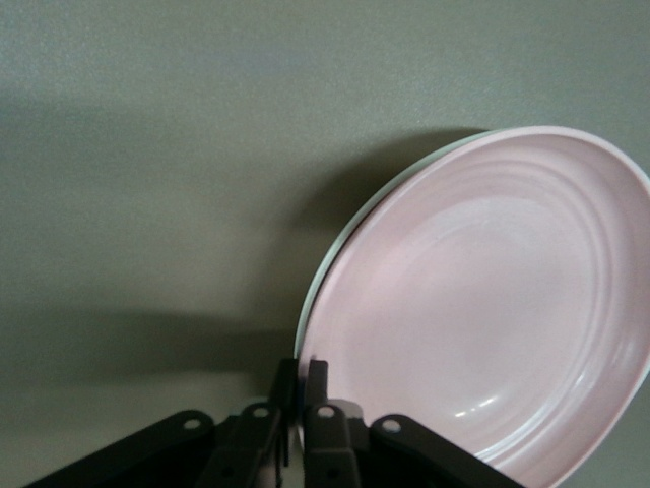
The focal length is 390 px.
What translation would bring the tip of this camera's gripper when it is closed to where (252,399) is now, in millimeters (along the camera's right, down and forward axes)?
(-26, 10, 25)

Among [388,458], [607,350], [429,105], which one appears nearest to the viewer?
[388,458]

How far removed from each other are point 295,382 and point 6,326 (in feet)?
0.386

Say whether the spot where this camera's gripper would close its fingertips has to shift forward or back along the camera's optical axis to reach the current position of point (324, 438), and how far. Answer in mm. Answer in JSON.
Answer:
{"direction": "back", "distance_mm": 61}

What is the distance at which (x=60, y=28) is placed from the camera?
0.435 feet

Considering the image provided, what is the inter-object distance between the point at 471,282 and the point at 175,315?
13.0 cm

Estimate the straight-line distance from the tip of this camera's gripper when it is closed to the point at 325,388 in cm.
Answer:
3.2

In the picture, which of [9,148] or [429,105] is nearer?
[9,148]

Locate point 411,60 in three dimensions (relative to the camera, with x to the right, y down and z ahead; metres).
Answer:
(0.034, -0.077, 0.161)

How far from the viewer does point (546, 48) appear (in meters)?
0.173

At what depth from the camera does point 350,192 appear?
171 millimetres

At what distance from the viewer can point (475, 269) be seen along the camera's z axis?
17.1cm

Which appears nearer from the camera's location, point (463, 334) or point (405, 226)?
point (405, 226)

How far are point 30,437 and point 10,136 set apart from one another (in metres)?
0.127

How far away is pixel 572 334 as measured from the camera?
0.196 m

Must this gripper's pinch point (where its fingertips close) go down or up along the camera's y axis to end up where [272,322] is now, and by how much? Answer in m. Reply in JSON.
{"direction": "up", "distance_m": 0.028}

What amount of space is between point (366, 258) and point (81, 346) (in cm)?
12.5

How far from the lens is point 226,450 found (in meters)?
0.093

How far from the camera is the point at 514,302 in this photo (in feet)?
0.597

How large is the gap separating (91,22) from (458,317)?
182 millimetres

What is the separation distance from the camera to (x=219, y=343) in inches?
6.99

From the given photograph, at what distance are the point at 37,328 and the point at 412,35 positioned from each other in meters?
0.194

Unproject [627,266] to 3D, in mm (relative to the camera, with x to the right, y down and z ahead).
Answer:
(141, 9, 184)

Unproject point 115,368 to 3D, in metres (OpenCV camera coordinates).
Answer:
(-0.093, 0.052, 0.170)

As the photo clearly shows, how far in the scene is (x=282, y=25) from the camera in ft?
0.483

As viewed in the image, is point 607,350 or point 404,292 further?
point 607,350

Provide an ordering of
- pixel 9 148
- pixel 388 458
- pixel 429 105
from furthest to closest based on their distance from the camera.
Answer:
pixel 429 105
pixel 9 148
pixel 388 458
